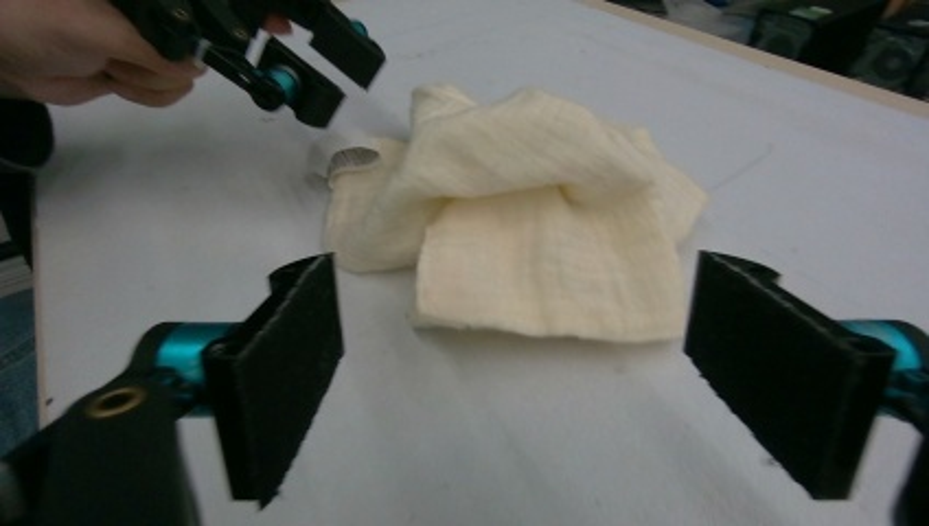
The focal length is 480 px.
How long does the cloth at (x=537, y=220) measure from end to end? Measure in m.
I'd say 0.189m.
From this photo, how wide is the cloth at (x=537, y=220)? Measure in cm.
It's about 9.4cm across.
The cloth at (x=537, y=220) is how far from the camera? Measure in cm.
Approximately 20.2cm.
